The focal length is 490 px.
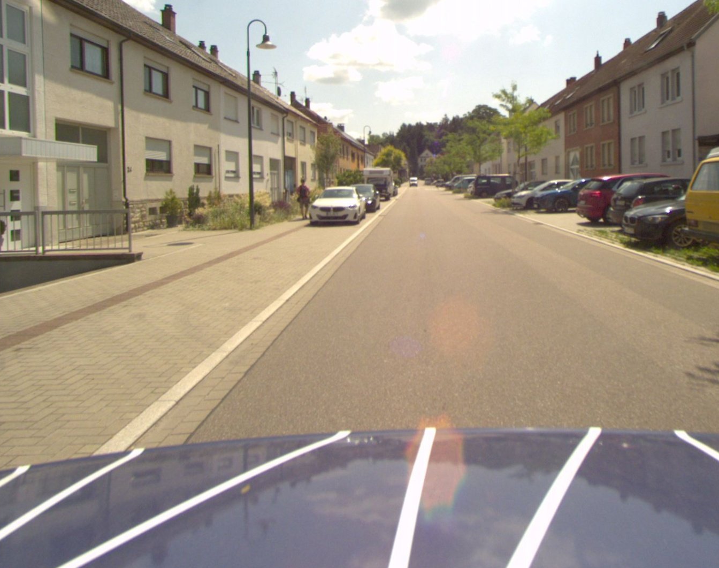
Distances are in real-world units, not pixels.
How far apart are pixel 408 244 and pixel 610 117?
22977 mm

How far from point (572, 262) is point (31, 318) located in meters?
8.62

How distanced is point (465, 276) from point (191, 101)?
17204 mm

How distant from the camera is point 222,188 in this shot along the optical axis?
79.8 feet

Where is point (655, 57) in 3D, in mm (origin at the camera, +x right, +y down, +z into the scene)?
(14760, -11004, 20737)

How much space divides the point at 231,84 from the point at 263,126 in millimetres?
5797

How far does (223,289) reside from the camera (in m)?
8.40

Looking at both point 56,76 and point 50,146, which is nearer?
point 50,146

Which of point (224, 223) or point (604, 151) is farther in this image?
point (604, 151)

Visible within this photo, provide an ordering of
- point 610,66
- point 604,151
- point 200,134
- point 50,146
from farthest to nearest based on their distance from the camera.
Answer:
1. point 610,66
2. point 604,151
3. point 200,134
4. point 50,146

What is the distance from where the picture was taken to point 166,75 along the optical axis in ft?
62.5

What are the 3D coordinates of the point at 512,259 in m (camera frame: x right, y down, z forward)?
(3.18, -0.48, 9.73)

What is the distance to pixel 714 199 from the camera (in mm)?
7459

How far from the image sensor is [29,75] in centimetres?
1301

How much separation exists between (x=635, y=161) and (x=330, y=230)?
19.1 meters

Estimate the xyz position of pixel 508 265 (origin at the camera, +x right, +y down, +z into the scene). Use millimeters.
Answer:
(2867, -332, 9050)

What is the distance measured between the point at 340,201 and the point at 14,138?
950cm

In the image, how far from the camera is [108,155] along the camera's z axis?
1657cm

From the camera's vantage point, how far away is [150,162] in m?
18.6

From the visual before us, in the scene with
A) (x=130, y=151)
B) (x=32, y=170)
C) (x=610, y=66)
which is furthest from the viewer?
(x=610, y=66)

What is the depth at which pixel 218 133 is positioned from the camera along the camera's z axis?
2359 cm

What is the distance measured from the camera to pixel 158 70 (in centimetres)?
1856

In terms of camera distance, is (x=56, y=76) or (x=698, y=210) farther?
(x=56, y=76)
